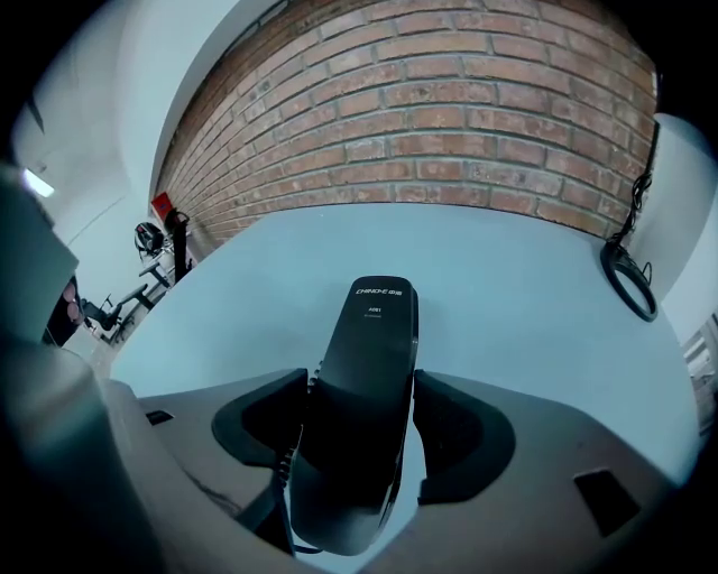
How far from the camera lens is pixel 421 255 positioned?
0.815 ft

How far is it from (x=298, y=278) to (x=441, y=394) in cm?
24.5

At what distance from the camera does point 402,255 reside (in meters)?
0.257

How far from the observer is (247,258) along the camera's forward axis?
0.361 meters

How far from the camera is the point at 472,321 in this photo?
156mm

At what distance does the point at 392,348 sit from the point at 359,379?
0.027 meters

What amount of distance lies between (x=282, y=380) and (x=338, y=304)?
133 millimetres

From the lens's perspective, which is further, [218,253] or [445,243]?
[218,253]

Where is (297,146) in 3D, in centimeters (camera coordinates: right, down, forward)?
(-18.6, -42.6, 40.9)

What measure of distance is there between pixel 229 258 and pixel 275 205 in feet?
1.116

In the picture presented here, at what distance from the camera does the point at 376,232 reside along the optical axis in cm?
32.4

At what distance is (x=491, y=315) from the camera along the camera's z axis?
0.506ft

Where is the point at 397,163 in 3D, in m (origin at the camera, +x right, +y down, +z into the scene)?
(0.094, -0.301, 0.353)

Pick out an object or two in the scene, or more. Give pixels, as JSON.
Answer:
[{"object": "telephone handset", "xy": [361, 415]}]

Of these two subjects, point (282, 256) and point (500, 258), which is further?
point (282, 256)

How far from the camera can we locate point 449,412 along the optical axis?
0.062 meters

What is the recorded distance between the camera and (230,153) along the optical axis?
0.499 metres

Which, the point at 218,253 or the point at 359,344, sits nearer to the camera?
the point at 359,344
